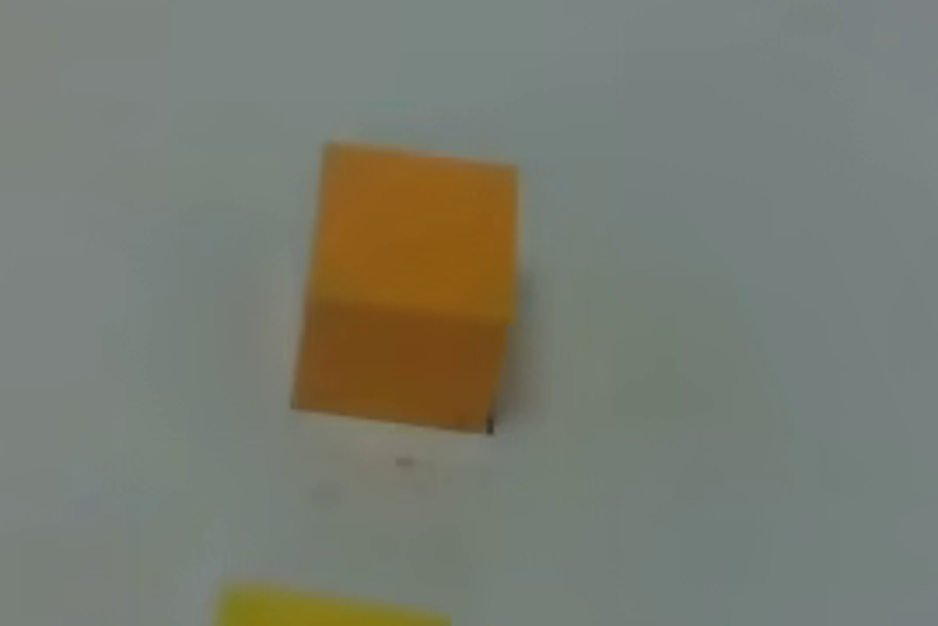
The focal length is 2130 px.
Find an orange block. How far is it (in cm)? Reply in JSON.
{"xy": [411, 285], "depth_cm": 41.7}
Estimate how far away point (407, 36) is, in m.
0.520
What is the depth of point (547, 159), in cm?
50.4
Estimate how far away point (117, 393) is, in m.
0.437
